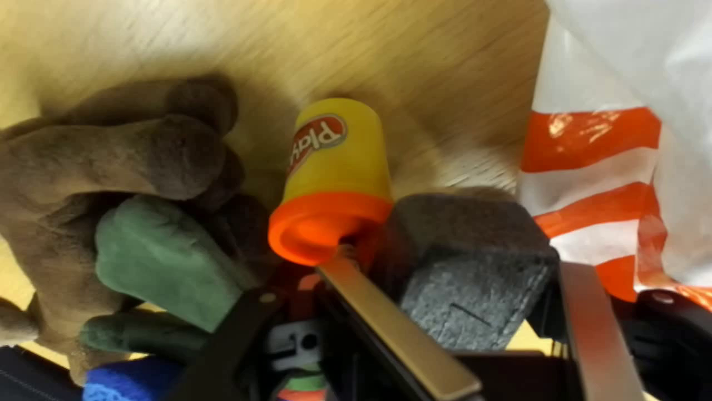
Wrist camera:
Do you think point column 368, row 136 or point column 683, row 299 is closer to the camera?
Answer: point column 683, row 299
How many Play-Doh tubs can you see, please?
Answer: There is one Play-Doh tub.
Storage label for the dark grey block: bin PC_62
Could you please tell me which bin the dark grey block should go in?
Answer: Bin PC_62
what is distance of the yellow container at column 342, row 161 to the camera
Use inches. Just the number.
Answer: 5.8
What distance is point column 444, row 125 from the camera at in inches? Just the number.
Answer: 7.1
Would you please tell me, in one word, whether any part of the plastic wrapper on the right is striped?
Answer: Yes
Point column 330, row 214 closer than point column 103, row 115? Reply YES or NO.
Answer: YES
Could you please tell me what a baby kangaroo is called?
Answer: A joey
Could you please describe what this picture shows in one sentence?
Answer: A gripper reaches toward a yellow tub with an orange lid on a wooden surface, with a dark grey block, brown and green soft-looking items, and an orange-and-white striped plastic wrapper nearby.
